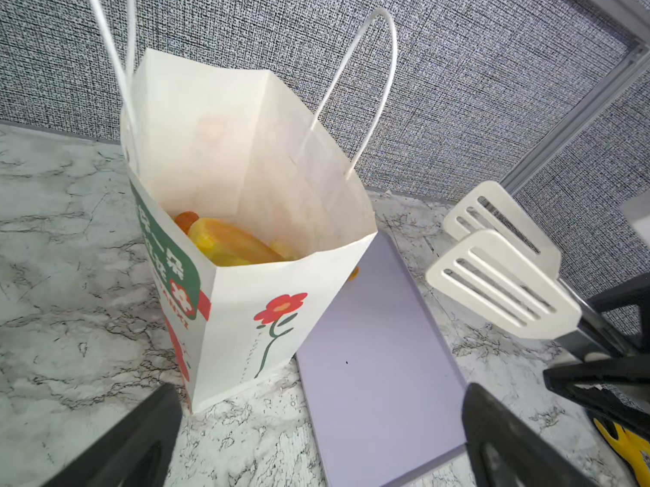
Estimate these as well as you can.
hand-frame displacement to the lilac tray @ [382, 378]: 96 mm to the right, 272 mm down and 220 mm forward
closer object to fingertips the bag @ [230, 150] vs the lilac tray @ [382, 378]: The bag
